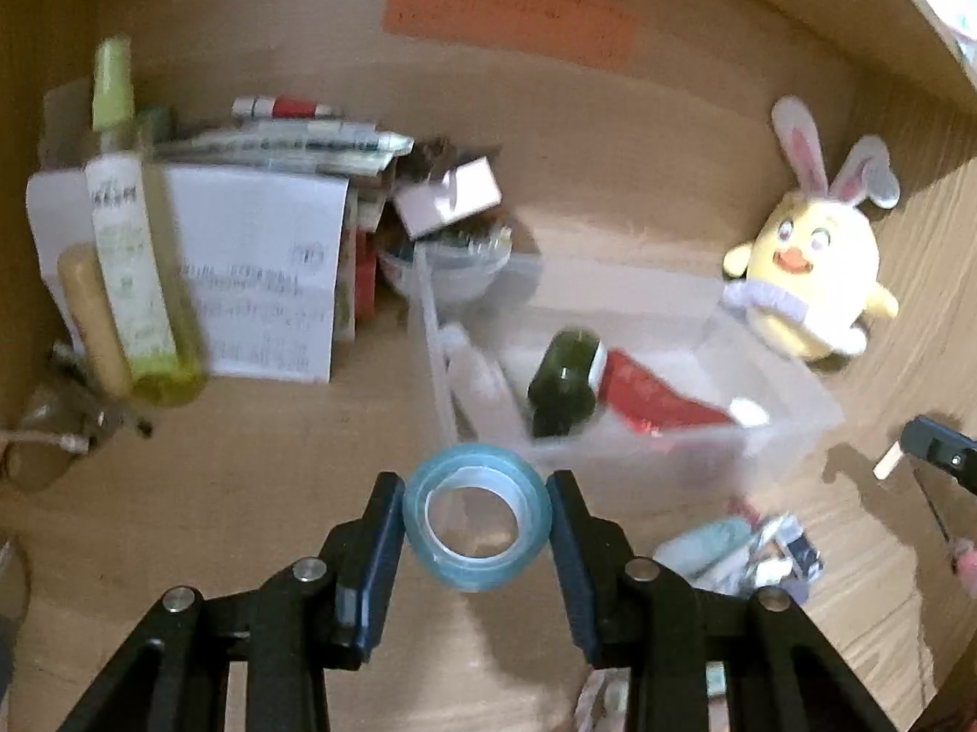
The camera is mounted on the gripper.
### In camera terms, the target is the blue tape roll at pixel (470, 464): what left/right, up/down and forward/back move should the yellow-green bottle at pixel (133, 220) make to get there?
Right: 6.6 inches, then down: 3.9 inches, then back: 1.8 inches.

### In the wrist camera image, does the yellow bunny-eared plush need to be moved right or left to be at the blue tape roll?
Left.

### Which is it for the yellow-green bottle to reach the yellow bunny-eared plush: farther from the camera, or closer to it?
Farther.

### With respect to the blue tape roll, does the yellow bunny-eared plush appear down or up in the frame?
Up.

